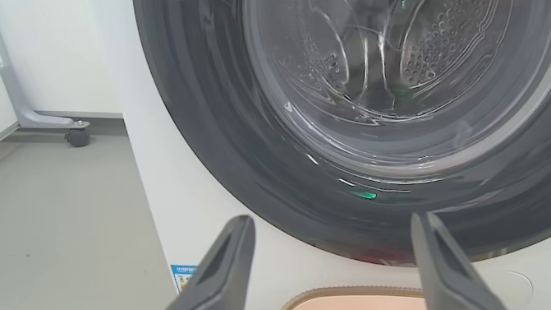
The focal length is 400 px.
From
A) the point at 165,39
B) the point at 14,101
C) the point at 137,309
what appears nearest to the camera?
the point at 165,39

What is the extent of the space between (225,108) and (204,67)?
4.5 cm

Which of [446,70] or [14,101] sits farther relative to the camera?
[14,101]

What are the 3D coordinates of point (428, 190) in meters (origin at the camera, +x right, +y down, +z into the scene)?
(0.164, 0.039, 0.417)

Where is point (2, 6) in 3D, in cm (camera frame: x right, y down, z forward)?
(-60.8, -33.2, 96.6)

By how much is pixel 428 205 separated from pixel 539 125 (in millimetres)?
135

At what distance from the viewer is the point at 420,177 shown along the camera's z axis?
1.399 feet

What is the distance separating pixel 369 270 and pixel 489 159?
0.792ft

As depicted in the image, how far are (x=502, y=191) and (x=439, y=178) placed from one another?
2.47 inches

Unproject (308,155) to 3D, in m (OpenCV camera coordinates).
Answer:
(0.037, 0.002, 0.439)

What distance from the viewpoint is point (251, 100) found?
426 mm

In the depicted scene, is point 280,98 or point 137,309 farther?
point 137,309

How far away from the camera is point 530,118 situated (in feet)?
1.180

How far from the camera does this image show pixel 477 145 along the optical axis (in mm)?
404

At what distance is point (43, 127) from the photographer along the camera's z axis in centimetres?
112.5

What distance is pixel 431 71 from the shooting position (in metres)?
0.429

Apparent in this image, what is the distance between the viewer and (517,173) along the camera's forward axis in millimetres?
370

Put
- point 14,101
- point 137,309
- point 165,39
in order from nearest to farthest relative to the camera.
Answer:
point 165,39 → point 137,309 → point 14,101

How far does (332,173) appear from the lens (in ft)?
1.437

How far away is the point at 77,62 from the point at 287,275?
774 mm

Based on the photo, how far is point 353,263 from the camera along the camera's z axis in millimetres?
546

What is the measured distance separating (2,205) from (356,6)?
0.916 meters
